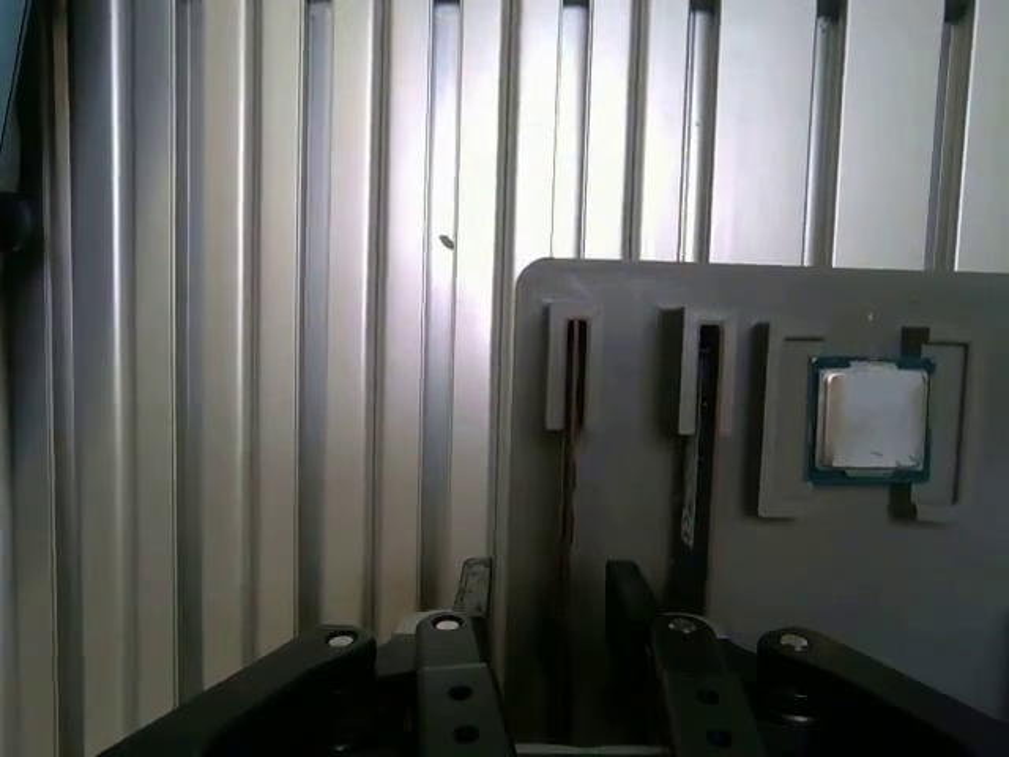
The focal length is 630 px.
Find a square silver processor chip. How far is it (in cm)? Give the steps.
Pixel: (871, 402)
Opposite edges: (870, 476), (873, 362)
Size in pixels = sqrt((873 - 870)^2 + (476 - 362)^2) = 114 px
Physical size: about 3.3 cm
Depth = focal length * physical size / size in pixels = 630 * 3.3 / 114 = 18.2 cm
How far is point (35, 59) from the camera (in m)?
0.193
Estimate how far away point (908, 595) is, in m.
0.195
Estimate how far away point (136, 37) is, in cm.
19.3
